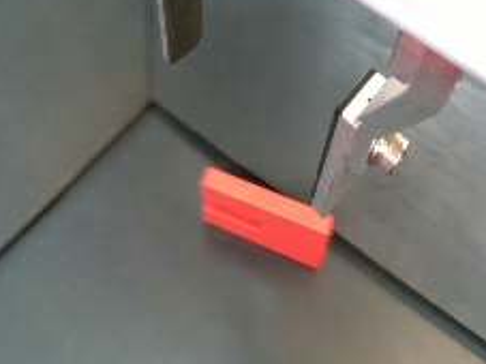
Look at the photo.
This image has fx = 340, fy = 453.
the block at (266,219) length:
10.0 centimetres.
